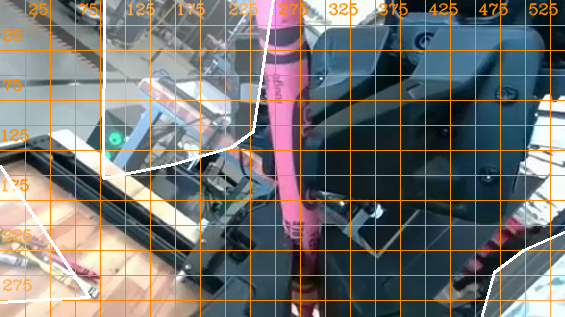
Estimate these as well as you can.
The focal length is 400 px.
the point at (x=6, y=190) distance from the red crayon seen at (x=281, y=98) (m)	0.589
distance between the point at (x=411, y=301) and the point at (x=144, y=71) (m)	5.522
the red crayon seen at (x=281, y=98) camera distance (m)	0.084
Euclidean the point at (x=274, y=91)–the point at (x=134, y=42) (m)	6.064
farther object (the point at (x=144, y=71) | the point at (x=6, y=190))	point at (x=144, y=71)
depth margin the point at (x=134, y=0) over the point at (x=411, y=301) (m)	5.358
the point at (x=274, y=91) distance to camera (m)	0.083
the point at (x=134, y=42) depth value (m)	5.557
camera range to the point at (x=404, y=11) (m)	0.166
